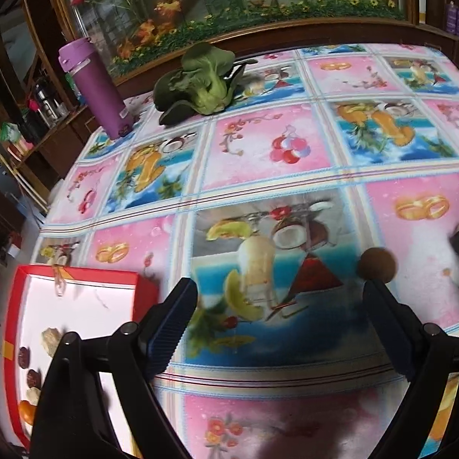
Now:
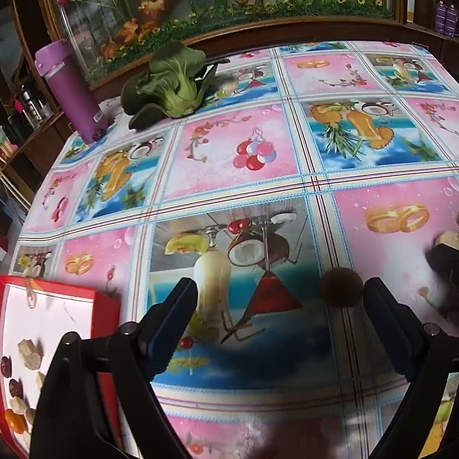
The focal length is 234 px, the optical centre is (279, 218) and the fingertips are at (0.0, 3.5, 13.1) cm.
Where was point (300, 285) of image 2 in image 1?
[340, 265]
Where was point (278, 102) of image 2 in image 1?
[306, 101]
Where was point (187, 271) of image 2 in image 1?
[230, 255]
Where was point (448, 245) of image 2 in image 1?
out of view
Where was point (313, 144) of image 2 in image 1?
[343, 140]
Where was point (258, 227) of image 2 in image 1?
[298, 214]
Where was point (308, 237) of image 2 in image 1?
[345, 222]
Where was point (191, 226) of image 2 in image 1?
[233, 213]
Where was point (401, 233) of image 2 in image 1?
[426, 220]
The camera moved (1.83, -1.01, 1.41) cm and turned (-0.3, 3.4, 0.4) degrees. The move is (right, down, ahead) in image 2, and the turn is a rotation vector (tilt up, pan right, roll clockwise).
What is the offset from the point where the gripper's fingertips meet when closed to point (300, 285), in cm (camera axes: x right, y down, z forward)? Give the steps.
In image 1: (340, 265)
Lens distortion: small
Without the rotation = (340, 265) rotated by (0.3, -3.4, -0.4) degrees = (326, 263)
Shift in x = 326 − 300 = 26 px
Pixels from centre = 326 − 279 = 47 px
Depth = (focal length × move right − pixels from centre × move ahead) ÷ shift = (234 × 1.83 − 47 × 1.41) ÷ 26 = (428.22 − 66.27) ÷ 26 = 361.95 ÷ 26 = 13.9 cm
Right of the camera = (x − centre x) × depth ÷ focal length = (300 − 279) × 13.9 ÷ 234 = 1.2 cm
Down from the camera = (y − centre y) × depth ÷ focal length = (285 − 218) × 13.9 ÷ 234 = 4.0 cm
Offset = (right, down, depth) − fingertips = (1.2, 4.0, 13.9) − (0.0, 3.5, 13.1) = (1.2, 0.5, 0.8) cm
Between the fingers? maybe
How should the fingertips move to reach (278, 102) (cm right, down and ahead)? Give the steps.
In image 1: (306, 101)
Lens distortion: too large to triangulate
Depth by eye ≈ 25.3 cm
Right of the camera ≈ -0.1 cm
Down from the camera ≈ -13.8 cm
Offset = (right, down, depth) − fingertips = (-0.1, -13.8, 25.3) − (0.0, 3.5, 13.1) = (-0.1, -17.3, 12.2) cm
Between the fingers? no
